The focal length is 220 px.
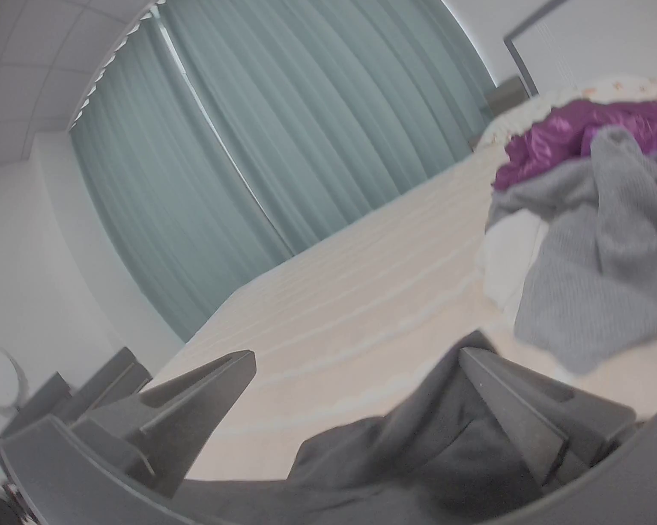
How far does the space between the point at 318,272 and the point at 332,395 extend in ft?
1.465

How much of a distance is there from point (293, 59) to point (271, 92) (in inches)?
9.64

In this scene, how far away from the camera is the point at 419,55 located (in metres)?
0.932

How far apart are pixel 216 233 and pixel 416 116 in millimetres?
1531

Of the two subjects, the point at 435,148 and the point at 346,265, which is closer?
the point at 346,265

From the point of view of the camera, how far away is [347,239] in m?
0.793

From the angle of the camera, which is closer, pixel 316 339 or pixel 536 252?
pixel 536 252

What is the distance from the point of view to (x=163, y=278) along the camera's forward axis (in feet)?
5.889

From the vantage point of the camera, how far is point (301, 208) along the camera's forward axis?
135.3 cm

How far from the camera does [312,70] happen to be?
1029mm

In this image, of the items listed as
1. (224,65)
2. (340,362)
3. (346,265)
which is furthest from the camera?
(224,65)

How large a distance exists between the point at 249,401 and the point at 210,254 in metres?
1.547

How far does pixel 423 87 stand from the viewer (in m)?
1.003

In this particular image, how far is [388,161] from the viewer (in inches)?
46.49

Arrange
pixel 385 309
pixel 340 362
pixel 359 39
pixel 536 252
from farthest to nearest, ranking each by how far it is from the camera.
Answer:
pixel 359 39, pixel 385 309, pixel 340 362, pixel 536 252

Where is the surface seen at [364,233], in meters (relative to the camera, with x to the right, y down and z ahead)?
(0.123, -0.098, 0.742)

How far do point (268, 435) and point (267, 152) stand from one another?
1.384m

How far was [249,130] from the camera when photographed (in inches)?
47.62

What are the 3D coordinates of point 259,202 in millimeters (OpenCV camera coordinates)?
(-447, -381, 1375)

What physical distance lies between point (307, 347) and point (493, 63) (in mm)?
1712

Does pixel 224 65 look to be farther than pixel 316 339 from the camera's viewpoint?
Yes

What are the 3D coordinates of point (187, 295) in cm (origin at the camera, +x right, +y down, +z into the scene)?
(-125.1, 30.5, 181.2)

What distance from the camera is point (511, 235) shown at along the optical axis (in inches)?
7.46
